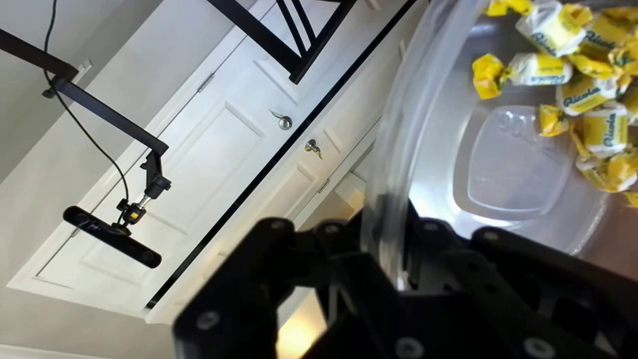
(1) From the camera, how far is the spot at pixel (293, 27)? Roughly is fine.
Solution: 1.0 m
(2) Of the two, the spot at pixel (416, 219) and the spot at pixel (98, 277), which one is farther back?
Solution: the spot at pixel (98, 277)
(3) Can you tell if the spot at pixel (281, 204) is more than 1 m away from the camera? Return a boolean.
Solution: true
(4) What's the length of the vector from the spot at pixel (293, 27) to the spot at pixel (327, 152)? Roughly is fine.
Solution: 0.8 m
